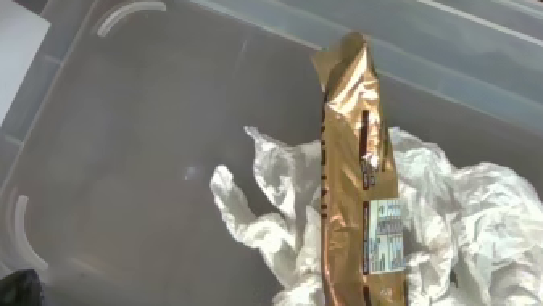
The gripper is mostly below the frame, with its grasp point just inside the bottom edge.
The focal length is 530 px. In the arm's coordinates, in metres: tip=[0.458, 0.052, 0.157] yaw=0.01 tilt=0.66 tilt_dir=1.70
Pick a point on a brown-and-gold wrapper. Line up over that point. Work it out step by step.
Brown-and-gold wrapper: pixel (361, 224)
Going straight down, the gripper lands at: (326, 253)
Gap right in the picture: about 0.014 m
Gap up in the picture: about 0.011 m
Picture right, in the arm's axes = (cos(yaw), sin(yaw)) = (cos(0.01), sin(0.01)) = (1.000, 0.010)
Picture up, in the arm's axes = (-sin(yaw), cos(yaw)) = (-0.010, 1.000)
Move = gap right * picture right + gap up * picture up = 0.014 * (1.000, 0.010) + 0.011 * (-0.010, 1.000) = (0.014, 0.011) m
New position = tip + move = (0.458, 0.052) + (0.014, 0.011) = (0.472, 0.063) m
Distance to move = sqrt(0.014^2 + 0.011^2) = 0.018 m
Lined up before moving (within 0.02 m)? 0.018 < 0.02, so yes
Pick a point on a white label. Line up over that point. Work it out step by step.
White label: pixel (387, 261)
Going straight down, the gripper lands at: (326, 253)
Gap right in the picture: about 0.025 m
Gap up in the picture: about -0.003 m
Picture right, in the arm's axes = (cos(yaw), sin(yaw)) = (cos(0.01), sin(0.01)) = (1.000, 0.010)
Picture up, in the arm's axes = (-sin(yaw), cos(yaw)) = (-0.010, 1.000)
Move = gap right * picture right + gap up * picture up = 0.025 * (1.000, 0.010) + (-0.003) * (-0.010, 1.000) = (0.025, -0.003) m
New position = tip + move = (0.458, 0.052) + (0.025, -0.003) = (0.483, 0.049) m
Distance to move = sqrt(0.025^2 + (-0.003)^2) = 0.025 m
Lined up before moving (within 0.02 m)? 0.025 >= 0.02, so no
